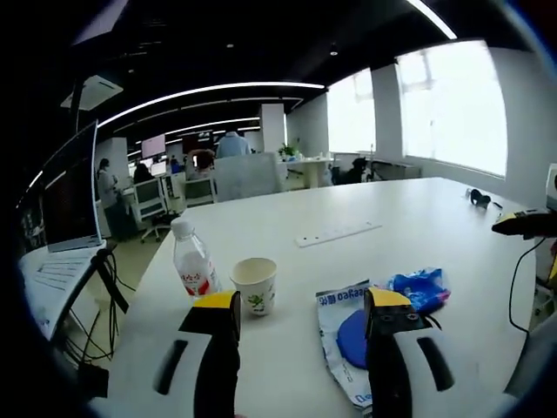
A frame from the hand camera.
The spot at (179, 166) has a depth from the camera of 4.59 metres.
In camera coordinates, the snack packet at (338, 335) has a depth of 0.22 metres.
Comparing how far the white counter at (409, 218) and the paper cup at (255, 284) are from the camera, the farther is the white counter.
